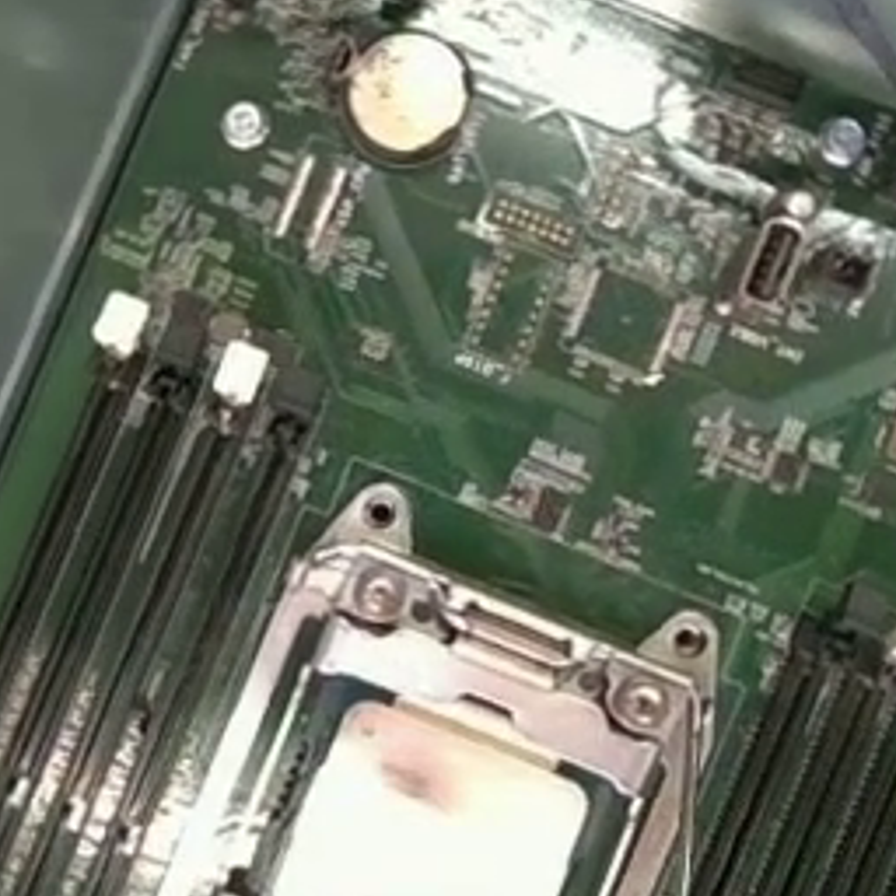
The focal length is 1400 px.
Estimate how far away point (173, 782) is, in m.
0.233
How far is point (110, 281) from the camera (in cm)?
23.7
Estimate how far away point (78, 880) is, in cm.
23.3
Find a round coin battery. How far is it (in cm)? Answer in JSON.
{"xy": [397, 96], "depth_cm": 23.0}
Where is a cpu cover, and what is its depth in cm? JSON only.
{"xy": [509, 638], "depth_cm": 22.7}
